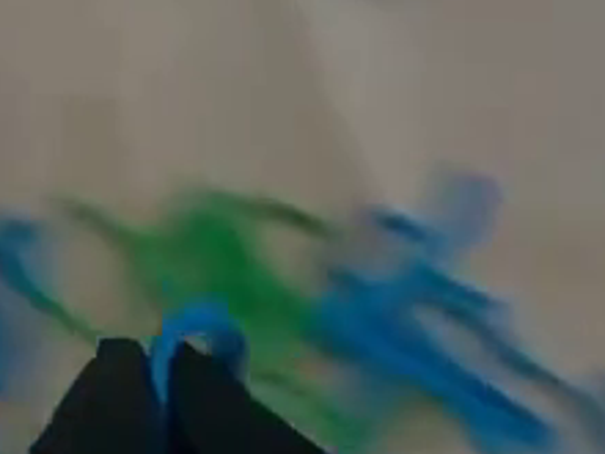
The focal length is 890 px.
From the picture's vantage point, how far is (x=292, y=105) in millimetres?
365

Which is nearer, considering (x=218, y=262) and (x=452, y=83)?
(x=218, y=262)

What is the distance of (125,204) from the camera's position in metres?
0.34

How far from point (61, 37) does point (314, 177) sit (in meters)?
0.13

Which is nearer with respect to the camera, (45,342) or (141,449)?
(141,449)

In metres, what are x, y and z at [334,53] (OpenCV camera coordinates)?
(0.011, -0.071, 0.380)

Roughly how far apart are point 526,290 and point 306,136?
0.10m

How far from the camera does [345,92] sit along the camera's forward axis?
1.210 feet

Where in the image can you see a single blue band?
(196, 331)

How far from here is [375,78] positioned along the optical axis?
374 mm

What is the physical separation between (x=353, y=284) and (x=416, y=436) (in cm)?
5.6

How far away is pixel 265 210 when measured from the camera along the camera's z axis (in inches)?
13.25

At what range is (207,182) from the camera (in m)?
0.34

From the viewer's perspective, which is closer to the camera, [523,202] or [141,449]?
[141,449]

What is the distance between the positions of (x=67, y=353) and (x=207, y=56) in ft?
0.48

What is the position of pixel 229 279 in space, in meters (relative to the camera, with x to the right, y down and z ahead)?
(-0.026, 0.018, 0.313)

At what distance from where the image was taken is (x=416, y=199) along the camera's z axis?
34.2cm

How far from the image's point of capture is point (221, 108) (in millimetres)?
363
